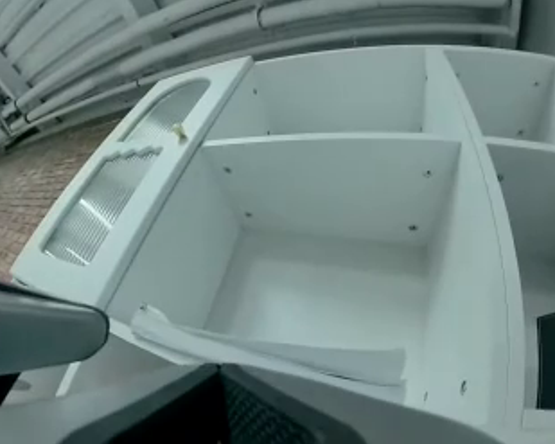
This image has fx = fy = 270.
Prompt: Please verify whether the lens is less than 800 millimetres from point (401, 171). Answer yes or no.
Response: yes

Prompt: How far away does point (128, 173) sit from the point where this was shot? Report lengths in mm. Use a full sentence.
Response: The z-distance from the camera to point (128, 173) is 436 millimetres.

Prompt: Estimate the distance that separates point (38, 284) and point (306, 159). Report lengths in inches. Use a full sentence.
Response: The Euclidean distance from point (38, 284) to point (306, 159) measures 18.0 inches.

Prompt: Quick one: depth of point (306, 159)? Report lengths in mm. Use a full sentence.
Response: The distance between the lens and point (306, 159) is 409 millimetres.

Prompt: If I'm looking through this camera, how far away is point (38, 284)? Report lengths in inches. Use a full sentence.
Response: Point (38, 284) has a depth from the camera of 12.0 inches.

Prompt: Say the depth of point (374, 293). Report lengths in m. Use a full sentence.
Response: The depth of point (374, 293) is 0.468 metres.

